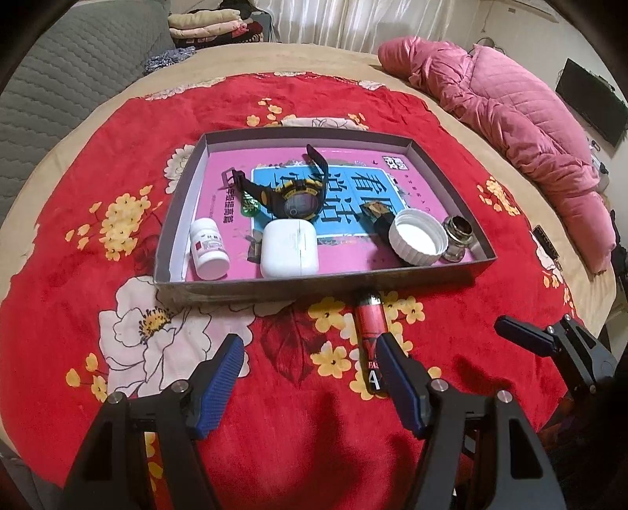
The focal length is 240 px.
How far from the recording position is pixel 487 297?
0.21 metres

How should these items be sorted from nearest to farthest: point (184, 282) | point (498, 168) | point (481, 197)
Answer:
point (184, 282) < point (481, 197) < point (498, 168)

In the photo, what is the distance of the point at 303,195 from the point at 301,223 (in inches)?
0.98

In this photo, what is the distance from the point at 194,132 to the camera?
282 millimetres

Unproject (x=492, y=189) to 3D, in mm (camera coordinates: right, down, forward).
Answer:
(328, -156, 326)

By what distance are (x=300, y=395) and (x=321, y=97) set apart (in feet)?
1.72

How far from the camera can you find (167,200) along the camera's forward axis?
0.22m

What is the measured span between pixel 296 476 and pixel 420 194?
31.8 centimetres

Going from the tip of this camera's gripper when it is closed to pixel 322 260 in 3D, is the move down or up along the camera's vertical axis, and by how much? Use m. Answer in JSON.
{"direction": "up", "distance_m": 0.047}

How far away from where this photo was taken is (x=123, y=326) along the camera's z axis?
146mm

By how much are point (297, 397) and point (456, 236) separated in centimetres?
20.0

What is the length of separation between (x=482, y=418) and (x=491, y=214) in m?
0.35

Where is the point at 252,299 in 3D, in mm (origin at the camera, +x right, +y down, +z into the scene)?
(-44, 18, 176)

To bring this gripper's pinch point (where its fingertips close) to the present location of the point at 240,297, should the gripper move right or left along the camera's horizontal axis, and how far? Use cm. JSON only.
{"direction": "left", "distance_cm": 5.3}

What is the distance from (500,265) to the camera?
0.24 m

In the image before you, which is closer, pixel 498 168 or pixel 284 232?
pixel 284 232

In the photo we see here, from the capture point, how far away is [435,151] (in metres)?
0.36

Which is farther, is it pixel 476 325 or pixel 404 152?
pixel 404 152

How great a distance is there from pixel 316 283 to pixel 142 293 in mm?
143

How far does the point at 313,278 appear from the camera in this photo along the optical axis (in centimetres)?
16.0

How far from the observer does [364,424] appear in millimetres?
146

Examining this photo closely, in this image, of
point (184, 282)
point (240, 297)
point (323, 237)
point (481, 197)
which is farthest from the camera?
point (481, 197)

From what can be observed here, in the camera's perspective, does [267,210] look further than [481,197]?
No

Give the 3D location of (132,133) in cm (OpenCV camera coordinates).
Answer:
(-32.8, -26.0, 29.2)

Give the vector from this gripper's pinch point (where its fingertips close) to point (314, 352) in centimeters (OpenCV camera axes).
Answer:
(0.3, 2.3, 4.3)

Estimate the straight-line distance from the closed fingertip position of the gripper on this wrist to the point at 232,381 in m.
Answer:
0.05

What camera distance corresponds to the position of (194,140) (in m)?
0.27
